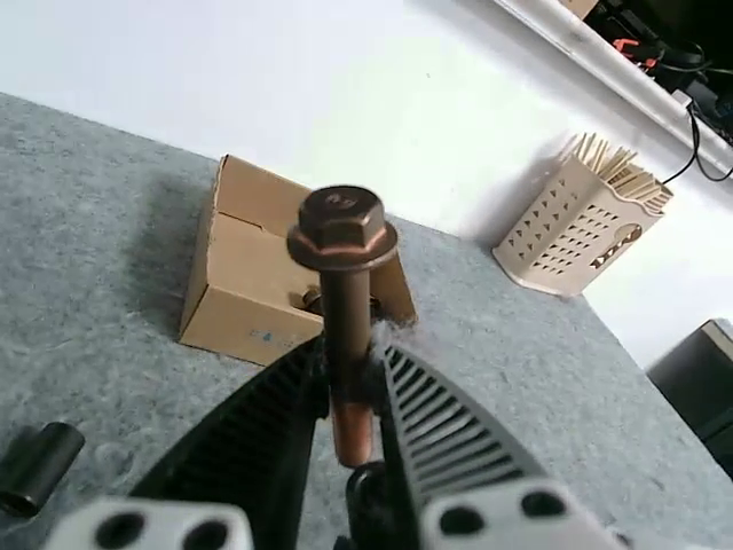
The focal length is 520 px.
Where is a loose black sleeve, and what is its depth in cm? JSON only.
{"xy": [34, 470], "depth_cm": 19.9}
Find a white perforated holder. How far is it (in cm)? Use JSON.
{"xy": [578, 224], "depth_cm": 59.4}
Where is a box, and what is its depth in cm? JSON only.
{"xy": [230, 327], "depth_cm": 29.9}
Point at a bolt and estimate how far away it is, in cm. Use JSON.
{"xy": [345, 311], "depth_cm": 10.3}
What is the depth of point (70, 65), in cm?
38.6
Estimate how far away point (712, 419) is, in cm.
104.2
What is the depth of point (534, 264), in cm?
62.3
